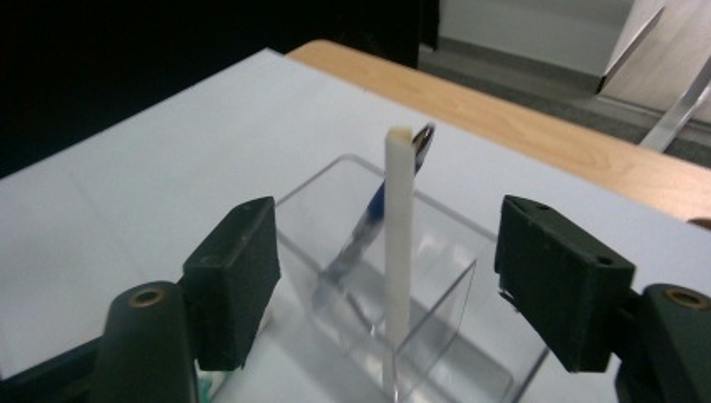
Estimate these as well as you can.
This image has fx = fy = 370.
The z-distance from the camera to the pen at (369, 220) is 0.190 m.
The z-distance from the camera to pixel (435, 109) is 0.428 m.
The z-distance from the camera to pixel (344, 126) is 0.389 m.
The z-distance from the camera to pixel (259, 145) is 0.382 m.
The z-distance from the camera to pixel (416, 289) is 0.248 m.
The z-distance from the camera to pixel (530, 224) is 0.084 m.
